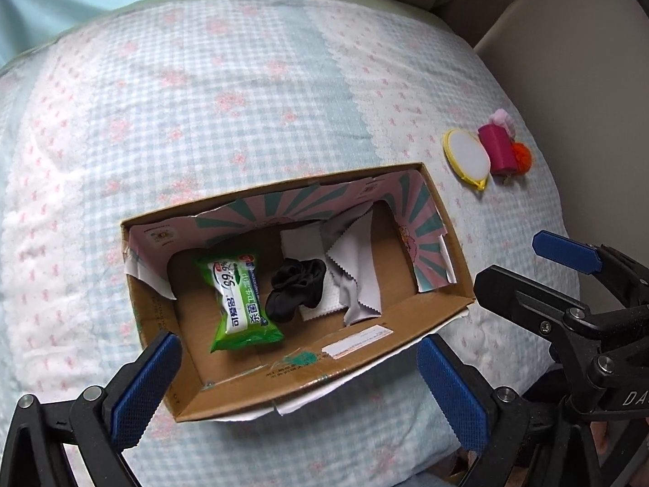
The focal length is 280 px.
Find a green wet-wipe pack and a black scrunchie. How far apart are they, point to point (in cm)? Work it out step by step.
Green wet-wipe pack: at (241, 304), depth ~ 26.0 cm
Black scrunchie: at (296, 288), depth ~ 27.7 cm
Difference across the image ~ 5.4 cm
Depth difference = 27.7 - 26.0 = 1.7 cm
Distance = sqrt(difference across the image**2 + depth difference**2) = sqrt(5.4**2 + 1.7**2) = 5.7 cm
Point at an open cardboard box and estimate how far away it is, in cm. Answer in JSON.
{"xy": [323, 377], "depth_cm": 21.2}
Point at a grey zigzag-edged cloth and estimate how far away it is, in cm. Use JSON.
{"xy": [355, 277], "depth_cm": 31.1}
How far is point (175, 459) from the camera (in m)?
0.247
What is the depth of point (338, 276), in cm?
32.6
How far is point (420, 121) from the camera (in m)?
0.426
